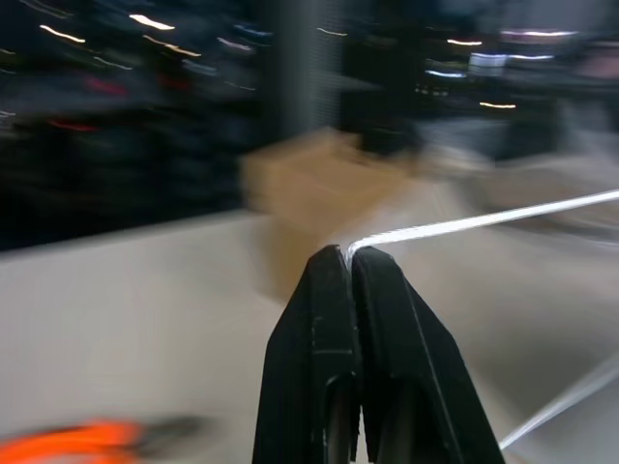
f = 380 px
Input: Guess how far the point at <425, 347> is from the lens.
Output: 2.5 inches
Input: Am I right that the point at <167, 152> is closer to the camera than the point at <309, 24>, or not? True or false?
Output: false
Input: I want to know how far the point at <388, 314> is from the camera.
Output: 2.6 inches
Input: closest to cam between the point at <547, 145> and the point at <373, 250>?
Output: the point at <373, 250>
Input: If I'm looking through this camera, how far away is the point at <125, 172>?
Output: 36.2 inches
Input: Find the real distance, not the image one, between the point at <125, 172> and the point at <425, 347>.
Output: 38.9 inches
